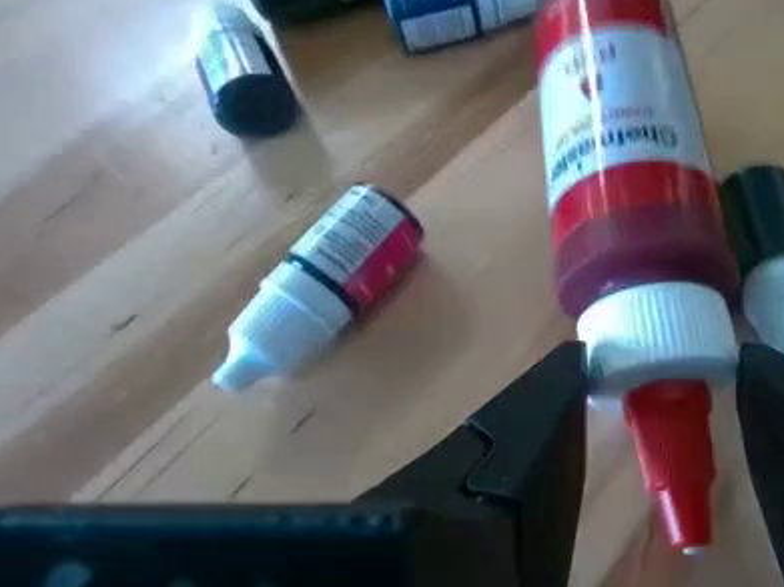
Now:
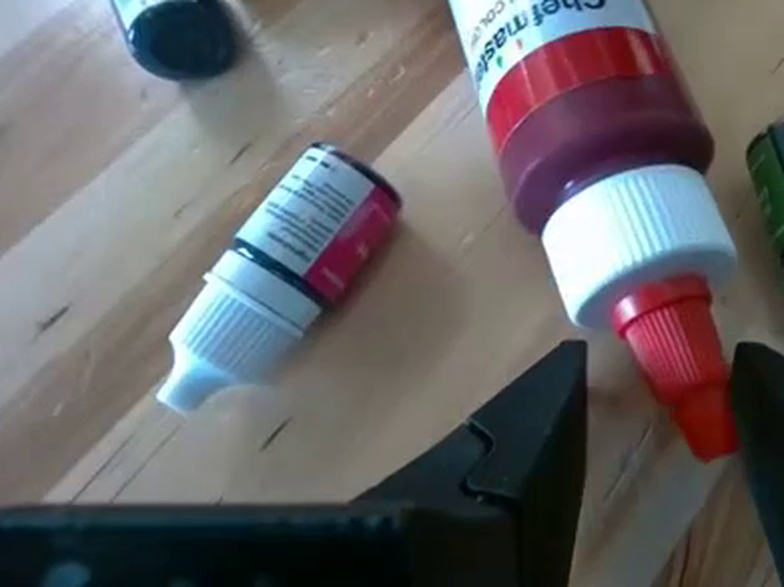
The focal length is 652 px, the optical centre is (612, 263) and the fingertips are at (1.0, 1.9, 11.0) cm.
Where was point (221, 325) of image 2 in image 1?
[272, 320]
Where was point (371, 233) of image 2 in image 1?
[398, 257]
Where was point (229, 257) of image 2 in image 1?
[283, 267]
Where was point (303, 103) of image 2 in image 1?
[345, 158]
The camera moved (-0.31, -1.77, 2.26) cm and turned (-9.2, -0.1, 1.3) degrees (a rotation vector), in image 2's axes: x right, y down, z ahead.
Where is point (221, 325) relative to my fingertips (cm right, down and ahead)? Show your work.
In image 1: (272, 320)
Lens distortion: small
With the camera's turn undone = (272, 320) rotated by (9.2, 0.1, -1.3) degrees = (274, 223)
Disparity in y = 223 − 325 = -102 px
Pixels from centre = 223 − 263 = -40 px
Depth = (focal length × move down − pixels from centre × move ahead) / disparity = (652 × (-1.77) − (-40) × 2.26) / (-102) = (-1154.04 − (-90.4)) / (-102) = -1063.64 / (-102) = 10.4 cm
Right of the camera = (x − centre x) × depth / focal length = (221 − 612) × 10.4 / 652 = -6.2 cm
Down from the camera = (y − centre y) × depth / focal length = (325 − 263) × 10.4 / 652 = 1.0 cm
Offset = (right, down, depth) − fingertips = (-6.2, 1.0, 10.4) − (1.0, 1.9, 11.0) = (-7.2, -0.9, -0.6) cm
Would closing now pinch that exact spot? no
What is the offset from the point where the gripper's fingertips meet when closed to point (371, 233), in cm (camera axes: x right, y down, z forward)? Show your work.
In image 1: (398, 257)
Lens distortion: small
With the camera's turn undone = (398, 257) rotated by (9.2, 0.1, -1.3) degrees = (395, 156)
Disparity in y = 156 − 233 = -77 px
Pixels from centre = 156 − 263 = -107 px
Depth = (focal length × move down − pixels from centre × move ahead) / disparity = (652 × (-1.77) − (-107) × 2.26) / (-77) = (-1154.04 − (-241.82)) / (-77) = -912.22 / (-77) = 11.8 cm
Right of the camera = (x − centre x) × depth / focal length = (371 − 612) × 11.8 / 652 = -4.4 cm
Down from the camera = (y − centre y) × depth / focal length = (233 − 263) × 11.8 / 652 = -0.5 cm
Offset = (right, down, depth) − fingertips = (-4.4, -0.5, 11.8) − (1.0, 1.9, 11.0) = (-5.4, -2.4, 0.8) cm
Would closing now pinch that exact spot? no
